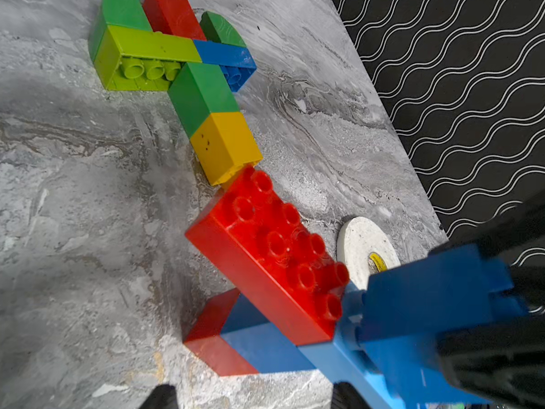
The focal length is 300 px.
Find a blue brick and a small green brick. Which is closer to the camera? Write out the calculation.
Blue brick: pixel (250, 333), depth ~ 13.9 cm
Small green brick: pixel (198, 91), depth ~ 21.2 cm
Compare the depths: 13.9 < 21.2
Closer to the camera: blue brick
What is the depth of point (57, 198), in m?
0.16
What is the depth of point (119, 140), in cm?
19.4
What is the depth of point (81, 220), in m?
0.16
